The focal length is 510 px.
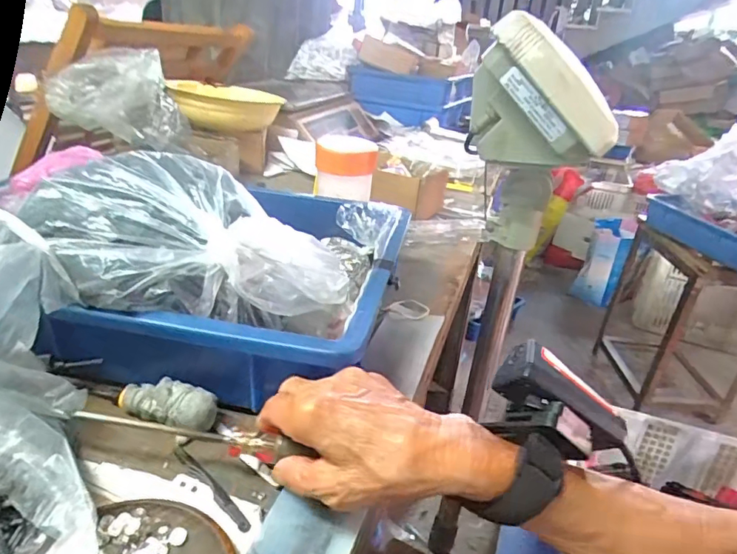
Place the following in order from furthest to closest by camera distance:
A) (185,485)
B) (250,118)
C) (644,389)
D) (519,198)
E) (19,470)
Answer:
(644,389) → (250,118) → (519,198) → (185,485) → (19,470)

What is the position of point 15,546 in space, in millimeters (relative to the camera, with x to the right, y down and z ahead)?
(-176, 134, 254)

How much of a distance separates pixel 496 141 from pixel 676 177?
0.969 meters

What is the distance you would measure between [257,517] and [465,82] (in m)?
1.346

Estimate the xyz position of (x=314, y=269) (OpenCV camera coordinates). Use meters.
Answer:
(-0.038, -0.005, 0.363)

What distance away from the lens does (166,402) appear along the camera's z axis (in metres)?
0.339

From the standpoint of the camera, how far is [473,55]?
1.507m

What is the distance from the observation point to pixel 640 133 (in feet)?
8.176

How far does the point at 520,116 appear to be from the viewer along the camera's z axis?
1.634ft

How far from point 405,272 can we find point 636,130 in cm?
240.5

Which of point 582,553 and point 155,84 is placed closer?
point 582,553

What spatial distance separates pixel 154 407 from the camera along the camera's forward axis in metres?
0.339

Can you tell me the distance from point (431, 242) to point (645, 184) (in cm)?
194.6

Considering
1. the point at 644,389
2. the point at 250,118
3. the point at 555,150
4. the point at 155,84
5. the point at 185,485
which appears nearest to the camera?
the point at 185,485

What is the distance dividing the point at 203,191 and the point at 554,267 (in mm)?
1988

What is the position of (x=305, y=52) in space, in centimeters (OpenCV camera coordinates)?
(-16.8, -59.8, 135.8)

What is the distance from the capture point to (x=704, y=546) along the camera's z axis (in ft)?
0.870

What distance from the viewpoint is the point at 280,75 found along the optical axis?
1381mm

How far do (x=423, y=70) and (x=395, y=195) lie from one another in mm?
814

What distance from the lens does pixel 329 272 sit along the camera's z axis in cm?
36.9

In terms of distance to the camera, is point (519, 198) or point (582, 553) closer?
point (582, 553)

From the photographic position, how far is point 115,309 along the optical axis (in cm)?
32.5

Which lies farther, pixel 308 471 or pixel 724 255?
pixel 724 255
